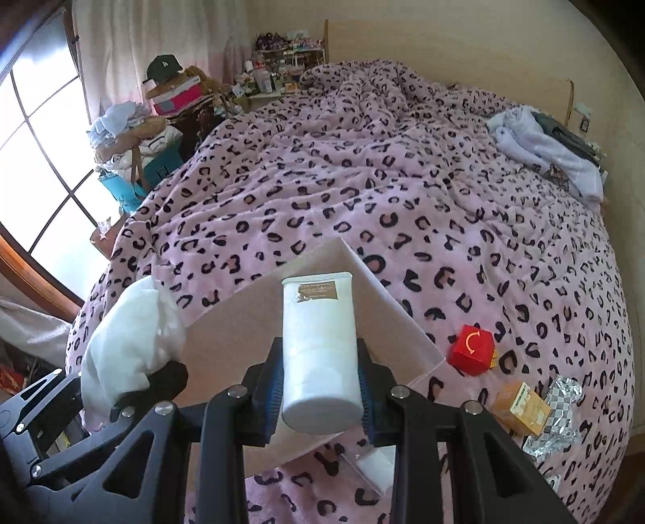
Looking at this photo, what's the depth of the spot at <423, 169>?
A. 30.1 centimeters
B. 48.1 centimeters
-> B
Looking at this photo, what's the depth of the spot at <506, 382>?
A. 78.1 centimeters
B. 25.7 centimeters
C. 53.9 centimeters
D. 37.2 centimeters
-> B
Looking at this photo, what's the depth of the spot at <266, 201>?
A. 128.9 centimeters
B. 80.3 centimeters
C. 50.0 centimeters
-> C
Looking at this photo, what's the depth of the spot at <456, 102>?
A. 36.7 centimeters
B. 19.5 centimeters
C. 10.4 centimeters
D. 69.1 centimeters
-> D
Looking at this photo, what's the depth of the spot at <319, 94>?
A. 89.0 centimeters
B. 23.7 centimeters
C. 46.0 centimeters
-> A
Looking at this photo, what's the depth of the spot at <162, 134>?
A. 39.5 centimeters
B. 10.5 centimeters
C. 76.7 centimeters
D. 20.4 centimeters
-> C
